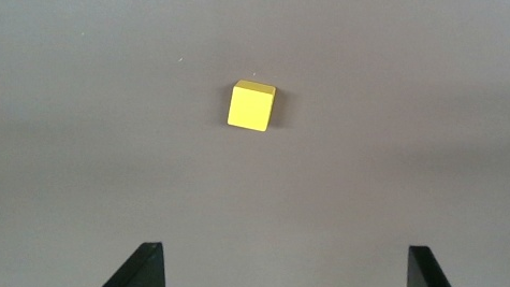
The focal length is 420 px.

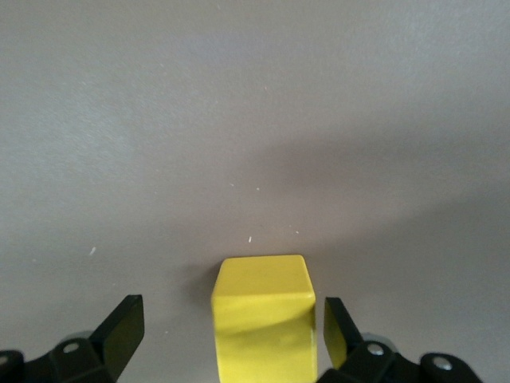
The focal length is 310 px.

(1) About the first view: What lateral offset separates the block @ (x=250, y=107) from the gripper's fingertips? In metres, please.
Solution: Left: 0.068 m.
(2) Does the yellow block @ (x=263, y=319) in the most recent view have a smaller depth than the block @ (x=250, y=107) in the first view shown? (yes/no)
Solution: Yes.
